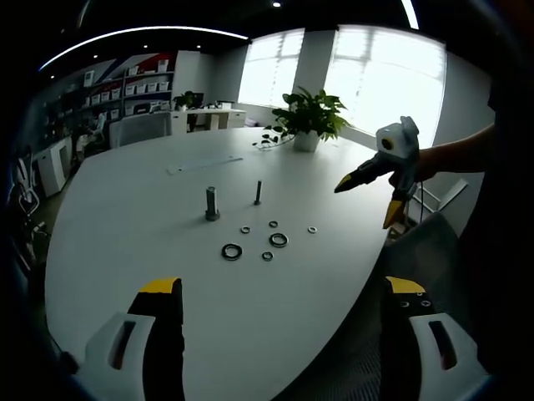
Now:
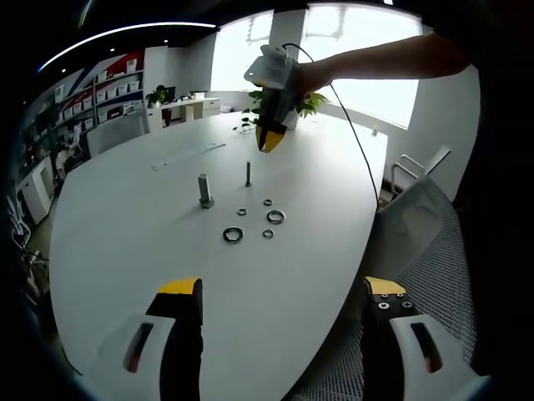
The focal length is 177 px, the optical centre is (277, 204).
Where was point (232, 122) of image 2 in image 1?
[252, 137]
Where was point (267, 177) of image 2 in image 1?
[277, 198]
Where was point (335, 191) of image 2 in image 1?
[344, 220]
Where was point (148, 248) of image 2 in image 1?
[147, 249]
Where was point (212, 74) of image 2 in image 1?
[240, 86]
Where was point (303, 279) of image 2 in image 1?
[294, 307]
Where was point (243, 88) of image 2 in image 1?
[269, 105]
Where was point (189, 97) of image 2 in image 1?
[216, 106]
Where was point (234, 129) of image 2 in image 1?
[254, 144]
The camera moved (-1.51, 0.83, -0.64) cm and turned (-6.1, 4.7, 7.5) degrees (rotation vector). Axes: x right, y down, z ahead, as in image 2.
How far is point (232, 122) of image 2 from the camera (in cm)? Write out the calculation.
Same point in image 1: (252, 137)
Lens distortion: too large to triangulate
Depth by eye ≈ 98.8 cm
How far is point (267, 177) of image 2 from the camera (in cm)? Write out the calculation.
Same point in image 1: (277, 198)
Lens distortion: small
Corrected for the turn = (277, 198) rotated by (6.1, -4.7, -7.5) degrees = (260, 180)
Shift in x = 260 - 267 = -7 px, too small to triangulate
Depth by eye ≈ 45.4 cm
